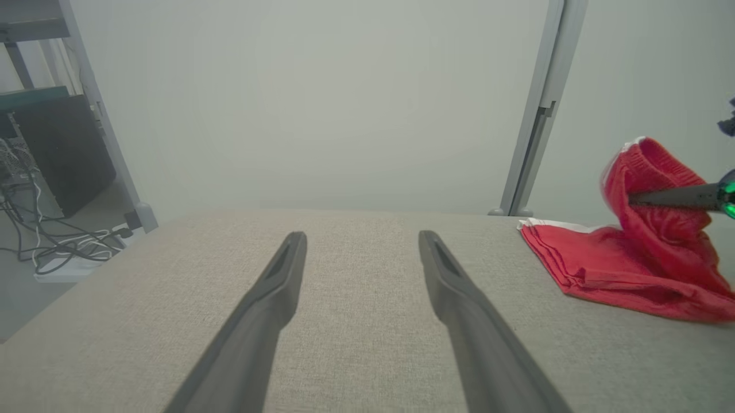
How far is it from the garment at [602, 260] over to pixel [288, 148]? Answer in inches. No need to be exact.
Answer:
25 inches
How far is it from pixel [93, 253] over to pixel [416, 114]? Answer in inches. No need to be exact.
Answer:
46 inches
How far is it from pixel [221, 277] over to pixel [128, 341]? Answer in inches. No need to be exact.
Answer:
4 inches
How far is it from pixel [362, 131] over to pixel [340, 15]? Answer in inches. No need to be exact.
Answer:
9 inches
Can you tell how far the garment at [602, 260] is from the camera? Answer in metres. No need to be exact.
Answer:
0.29 metres
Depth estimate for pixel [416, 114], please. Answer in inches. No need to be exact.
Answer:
25 inches
